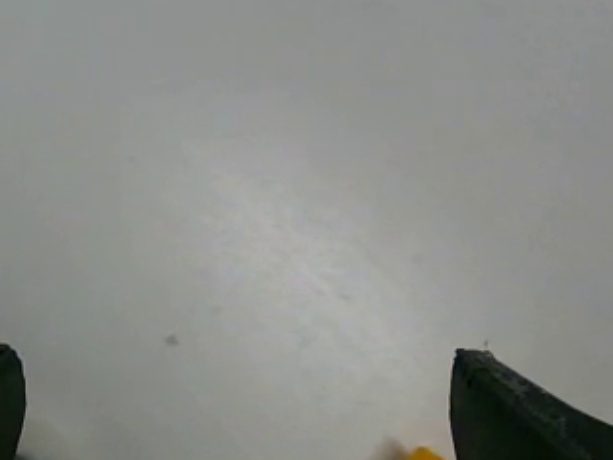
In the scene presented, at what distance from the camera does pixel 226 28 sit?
457 mm

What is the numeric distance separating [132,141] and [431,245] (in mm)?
187

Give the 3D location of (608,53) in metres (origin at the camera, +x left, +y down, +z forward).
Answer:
(-0.191, -0.112, 0.507)

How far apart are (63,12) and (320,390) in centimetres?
26.2

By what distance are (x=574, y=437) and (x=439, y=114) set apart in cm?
39.6

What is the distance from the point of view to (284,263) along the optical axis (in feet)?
1.469

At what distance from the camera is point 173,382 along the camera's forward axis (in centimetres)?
42.6

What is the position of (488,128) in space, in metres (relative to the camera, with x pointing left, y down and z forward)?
(-0.111, -0.062, 0.484)

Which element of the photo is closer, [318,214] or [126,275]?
[126,275]

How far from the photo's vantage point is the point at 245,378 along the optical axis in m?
0.435

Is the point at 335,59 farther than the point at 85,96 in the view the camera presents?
Yes

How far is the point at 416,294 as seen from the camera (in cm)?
46.2

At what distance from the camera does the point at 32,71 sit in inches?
16.96

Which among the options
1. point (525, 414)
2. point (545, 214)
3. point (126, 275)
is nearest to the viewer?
point (525, 414)

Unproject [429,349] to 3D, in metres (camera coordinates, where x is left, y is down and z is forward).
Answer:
(-0.073, 0.071, 0.460)

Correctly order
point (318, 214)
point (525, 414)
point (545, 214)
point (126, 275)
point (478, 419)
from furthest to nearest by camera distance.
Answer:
point (545, 214) > point (318, 214) > point (126, 275) > point (478, 419) > point (525, 414)

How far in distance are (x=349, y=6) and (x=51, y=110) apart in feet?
0.614

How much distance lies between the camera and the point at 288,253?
0.449 meters

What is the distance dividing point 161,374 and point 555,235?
0.254 meters

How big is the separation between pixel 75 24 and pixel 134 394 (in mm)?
213

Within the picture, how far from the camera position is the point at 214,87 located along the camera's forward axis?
45.1 cm

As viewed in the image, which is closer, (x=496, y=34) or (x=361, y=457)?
(x=361, y=457)

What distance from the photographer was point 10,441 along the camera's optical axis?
0.138 metres
